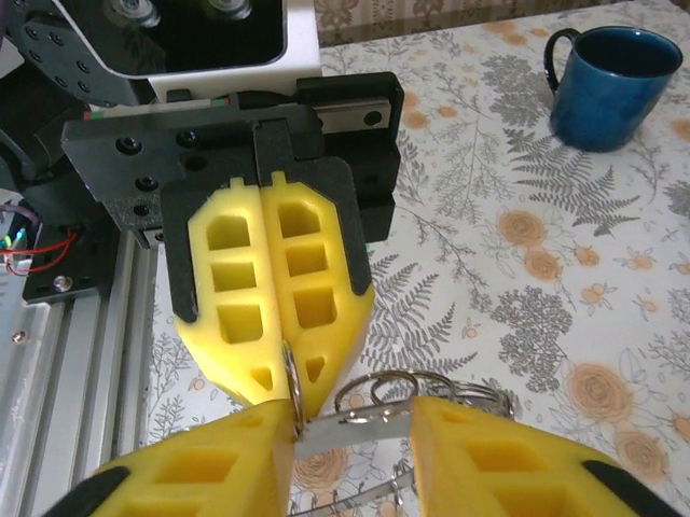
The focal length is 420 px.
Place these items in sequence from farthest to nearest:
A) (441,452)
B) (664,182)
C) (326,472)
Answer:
(664,182) → (326,472) → (441,452)

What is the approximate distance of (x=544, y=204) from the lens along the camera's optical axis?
38.6cm

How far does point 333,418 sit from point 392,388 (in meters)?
0.20

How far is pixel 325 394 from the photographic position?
10.3cm

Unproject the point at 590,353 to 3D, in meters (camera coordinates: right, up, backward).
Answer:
(0.175, -0.069, -0.301)

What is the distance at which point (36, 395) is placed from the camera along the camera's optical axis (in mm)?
303

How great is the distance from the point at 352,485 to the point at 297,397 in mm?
195

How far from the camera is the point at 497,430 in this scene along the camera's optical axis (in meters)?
0.07

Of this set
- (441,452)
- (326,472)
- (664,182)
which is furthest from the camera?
(664,182)

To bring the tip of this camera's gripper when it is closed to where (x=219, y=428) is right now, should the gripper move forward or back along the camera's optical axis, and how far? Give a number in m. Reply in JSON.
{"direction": "back", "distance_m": 0.017}

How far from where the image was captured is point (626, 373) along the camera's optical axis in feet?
0.96

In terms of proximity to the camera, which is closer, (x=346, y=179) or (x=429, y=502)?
(x=429, y=502)

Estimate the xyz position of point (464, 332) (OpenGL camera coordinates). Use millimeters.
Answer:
(87, -56, -316)

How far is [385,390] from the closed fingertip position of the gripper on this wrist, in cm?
21.0

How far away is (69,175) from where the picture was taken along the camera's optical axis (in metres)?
0.34

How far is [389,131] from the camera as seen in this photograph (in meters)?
0.15

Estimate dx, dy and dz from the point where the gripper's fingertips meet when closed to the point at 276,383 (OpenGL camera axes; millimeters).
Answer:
(-18, 6, -7)

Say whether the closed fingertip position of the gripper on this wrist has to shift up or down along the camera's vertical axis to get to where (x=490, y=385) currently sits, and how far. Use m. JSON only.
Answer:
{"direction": "down", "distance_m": 0.053}

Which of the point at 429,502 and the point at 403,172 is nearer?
the point at 429,502

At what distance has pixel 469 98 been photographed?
48.5 cm

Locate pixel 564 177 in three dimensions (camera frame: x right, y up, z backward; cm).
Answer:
(20.9, 7.8, -40.4)

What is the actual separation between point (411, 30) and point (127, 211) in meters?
0.65

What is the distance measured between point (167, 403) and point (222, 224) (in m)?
0.23

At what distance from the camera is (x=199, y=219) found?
0.11m

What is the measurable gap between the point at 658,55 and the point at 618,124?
70 mm

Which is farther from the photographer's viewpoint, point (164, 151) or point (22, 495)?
point (22, 495)
